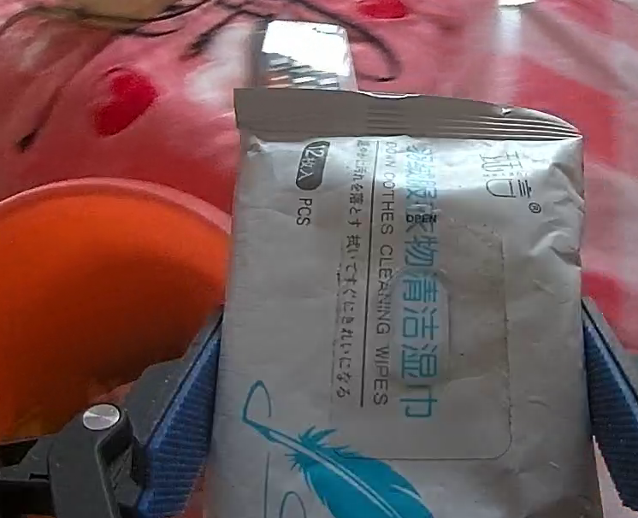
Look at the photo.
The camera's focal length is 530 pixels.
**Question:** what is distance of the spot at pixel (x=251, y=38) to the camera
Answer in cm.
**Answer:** 35.9 centimeters.

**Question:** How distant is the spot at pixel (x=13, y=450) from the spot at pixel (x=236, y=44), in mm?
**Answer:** 332 millimeters.

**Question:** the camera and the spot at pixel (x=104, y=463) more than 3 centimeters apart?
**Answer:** Yes.

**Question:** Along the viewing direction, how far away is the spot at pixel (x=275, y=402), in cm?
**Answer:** 10.1 centimeters.

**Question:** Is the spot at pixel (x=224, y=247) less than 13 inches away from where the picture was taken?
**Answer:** Yes.

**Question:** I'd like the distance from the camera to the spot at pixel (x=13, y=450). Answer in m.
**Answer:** 0.078 meters.

